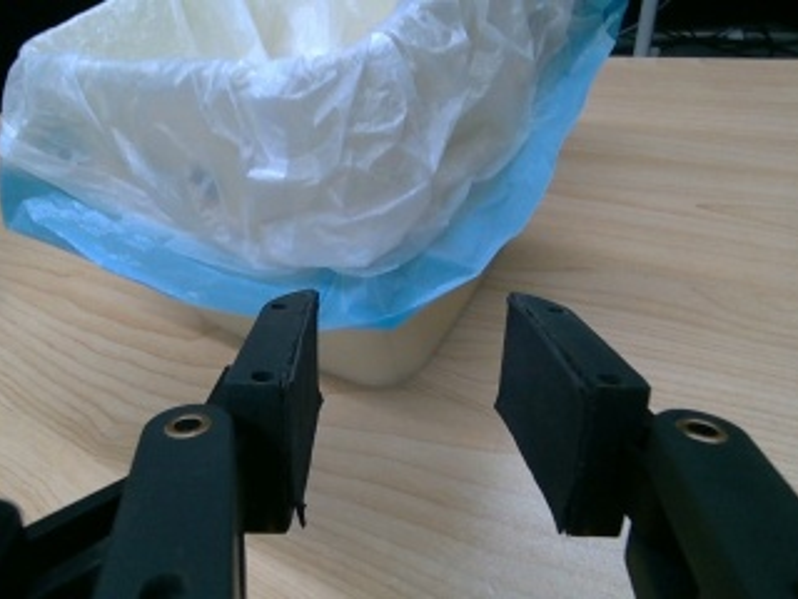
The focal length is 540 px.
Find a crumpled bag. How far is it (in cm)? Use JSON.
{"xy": [275, 150], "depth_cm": 13.3}
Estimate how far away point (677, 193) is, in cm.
28.7
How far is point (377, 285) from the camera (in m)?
0.147
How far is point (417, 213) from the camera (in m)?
0.145
